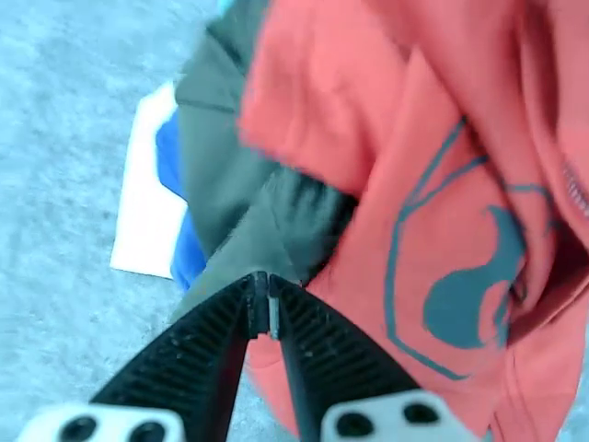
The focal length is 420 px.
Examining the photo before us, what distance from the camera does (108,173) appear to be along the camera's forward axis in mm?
218

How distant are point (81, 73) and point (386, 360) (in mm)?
202

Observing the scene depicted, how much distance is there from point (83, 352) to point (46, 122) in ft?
0.404

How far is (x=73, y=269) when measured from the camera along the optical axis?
222 millimetres

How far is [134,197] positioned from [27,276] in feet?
0.229

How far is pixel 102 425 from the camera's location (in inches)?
2.81

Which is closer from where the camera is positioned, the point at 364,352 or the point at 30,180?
the point at 364,352

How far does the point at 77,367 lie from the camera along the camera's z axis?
0.230 meters

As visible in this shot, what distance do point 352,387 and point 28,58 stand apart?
0.219 m

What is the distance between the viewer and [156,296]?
0.752 feet

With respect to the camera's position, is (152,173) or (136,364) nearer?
(136,364)

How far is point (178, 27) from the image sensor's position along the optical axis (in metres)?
0.214

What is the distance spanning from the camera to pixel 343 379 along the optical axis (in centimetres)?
8.6

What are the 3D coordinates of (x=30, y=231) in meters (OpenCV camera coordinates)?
(-0.131, 0.008, 0.218)

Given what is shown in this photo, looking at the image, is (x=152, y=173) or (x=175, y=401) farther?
(x=152, y=173)

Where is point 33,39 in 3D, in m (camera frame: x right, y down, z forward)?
(-0.124, -0.088, 0.208)

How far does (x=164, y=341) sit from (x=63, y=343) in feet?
0.537

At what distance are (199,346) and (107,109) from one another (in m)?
0.162

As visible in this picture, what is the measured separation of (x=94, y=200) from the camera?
21.8cm

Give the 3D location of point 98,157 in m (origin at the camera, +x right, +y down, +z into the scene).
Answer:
(-0.095, -0.030, 0.217)

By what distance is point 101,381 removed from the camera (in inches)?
9.12
